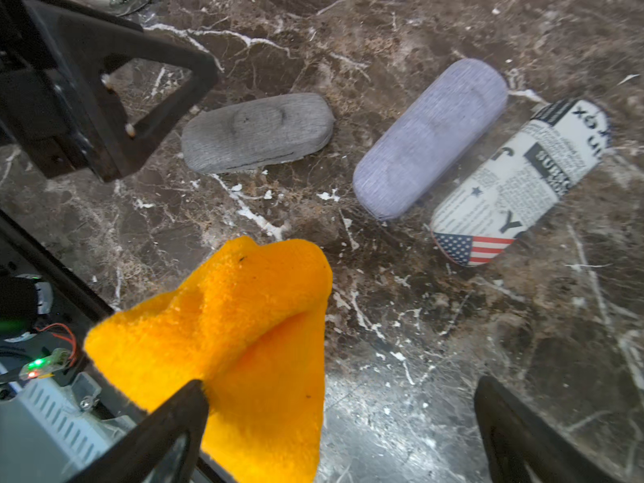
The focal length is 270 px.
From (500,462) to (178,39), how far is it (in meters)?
0.490

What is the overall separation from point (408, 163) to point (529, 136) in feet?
0.314

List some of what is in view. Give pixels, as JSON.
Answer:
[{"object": "orange cloth", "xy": [231, 333]}]

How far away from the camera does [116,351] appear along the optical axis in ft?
0.329

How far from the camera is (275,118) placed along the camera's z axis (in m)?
0.276

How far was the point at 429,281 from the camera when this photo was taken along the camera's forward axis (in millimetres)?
242

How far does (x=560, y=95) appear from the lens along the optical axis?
239 mm

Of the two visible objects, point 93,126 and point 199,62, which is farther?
point 199,62

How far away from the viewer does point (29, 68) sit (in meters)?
0.124

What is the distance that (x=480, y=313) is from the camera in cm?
22.7

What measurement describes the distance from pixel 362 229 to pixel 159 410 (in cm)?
21.4

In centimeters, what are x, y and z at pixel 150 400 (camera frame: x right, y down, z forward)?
(-5.9, 5.2, 10.0)

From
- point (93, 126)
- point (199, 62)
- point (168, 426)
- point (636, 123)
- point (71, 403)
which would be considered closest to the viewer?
point (168, 426)

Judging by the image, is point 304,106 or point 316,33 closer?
point 304,106

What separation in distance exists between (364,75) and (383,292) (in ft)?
0.720

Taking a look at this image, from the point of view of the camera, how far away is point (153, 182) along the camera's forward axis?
1.118 feet

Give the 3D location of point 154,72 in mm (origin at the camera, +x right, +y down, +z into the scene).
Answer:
(-218, -207, 370)

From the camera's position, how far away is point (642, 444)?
18.5 centimetres
